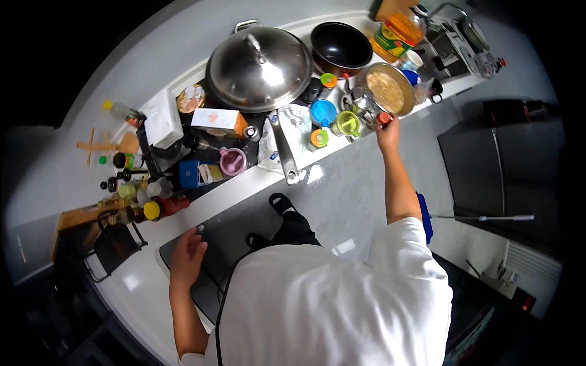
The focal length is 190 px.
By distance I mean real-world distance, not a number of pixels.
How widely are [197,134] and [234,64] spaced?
322mm

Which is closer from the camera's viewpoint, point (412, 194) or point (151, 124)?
point (412, 194)

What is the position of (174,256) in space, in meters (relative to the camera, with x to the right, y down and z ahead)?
(-0.259, 0.151, 0.363)

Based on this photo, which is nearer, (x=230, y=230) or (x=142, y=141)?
(x=142, y=141)

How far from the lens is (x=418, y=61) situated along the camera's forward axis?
53.3 cm

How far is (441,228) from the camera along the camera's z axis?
1427 millimetres

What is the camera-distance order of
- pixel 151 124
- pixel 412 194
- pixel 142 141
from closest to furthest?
pixel 412 194 → pixel 151 124 → pixel 142 141

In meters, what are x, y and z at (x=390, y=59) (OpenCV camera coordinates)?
(0.491, -0.617, 0.604)

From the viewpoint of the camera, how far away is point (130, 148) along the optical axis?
23.86 inches

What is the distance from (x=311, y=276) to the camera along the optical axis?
0.287 metres

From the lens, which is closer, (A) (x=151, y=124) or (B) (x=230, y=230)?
(A) (x=151, y=124)

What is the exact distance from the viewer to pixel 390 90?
0.598 meters

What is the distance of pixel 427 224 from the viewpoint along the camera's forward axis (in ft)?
4.376

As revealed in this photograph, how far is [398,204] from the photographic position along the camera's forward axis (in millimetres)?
396

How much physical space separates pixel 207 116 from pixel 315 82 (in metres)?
0.344

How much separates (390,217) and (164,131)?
0.713 metres

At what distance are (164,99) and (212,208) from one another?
17.76 inches

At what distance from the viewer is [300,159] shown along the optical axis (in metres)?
0.649

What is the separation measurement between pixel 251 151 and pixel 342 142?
1.112ft

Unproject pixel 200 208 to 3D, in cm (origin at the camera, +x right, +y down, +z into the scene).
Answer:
(-33.1, 6.4, 67.9)

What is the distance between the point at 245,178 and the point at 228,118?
246 millimetres

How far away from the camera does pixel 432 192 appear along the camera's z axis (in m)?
1.413

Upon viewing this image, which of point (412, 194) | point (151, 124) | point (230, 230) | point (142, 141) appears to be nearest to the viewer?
point (412, 194)
